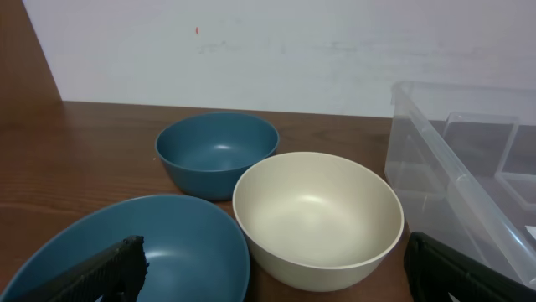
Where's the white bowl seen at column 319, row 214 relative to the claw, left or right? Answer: right
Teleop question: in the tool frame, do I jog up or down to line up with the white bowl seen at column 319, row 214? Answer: down
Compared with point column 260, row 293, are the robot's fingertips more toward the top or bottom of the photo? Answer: top
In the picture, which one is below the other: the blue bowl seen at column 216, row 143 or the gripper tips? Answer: the gripper tips
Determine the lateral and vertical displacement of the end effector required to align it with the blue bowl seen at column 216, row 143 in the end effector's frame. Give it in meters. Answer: 0.090 m to the left / 0.115 m down
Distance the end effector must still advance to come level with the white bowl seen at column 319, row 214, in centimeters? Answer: 20.0 cm
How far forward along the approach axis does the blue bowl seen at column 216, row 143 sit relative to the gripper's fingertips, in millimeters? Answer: 343 mm
